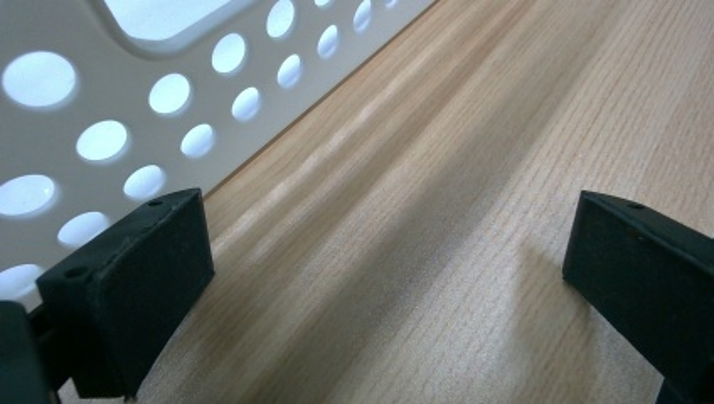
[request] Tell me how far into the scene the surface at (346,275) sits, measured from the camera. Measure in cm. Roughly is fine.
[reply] Roughly 10 centimetres.
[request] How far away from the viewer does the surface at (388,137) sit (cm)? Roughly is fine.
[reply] Roughly 12 centimetres.
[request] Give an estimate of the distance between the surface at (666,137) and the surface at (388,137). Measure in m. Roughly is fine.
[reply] Roughly 0.09 metres.
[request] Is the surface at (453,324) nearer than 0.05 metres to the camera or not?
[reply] No.
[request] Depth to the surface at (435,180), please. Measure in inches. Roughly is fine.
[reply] Roughly 4 inches.
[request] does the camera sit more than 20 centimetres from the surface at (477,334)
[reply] No.
